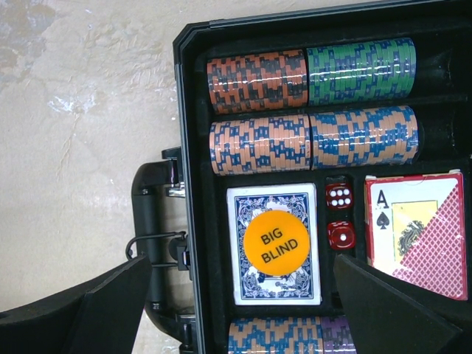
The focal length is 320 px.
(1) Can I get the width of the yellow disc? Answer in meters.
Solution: 0.048
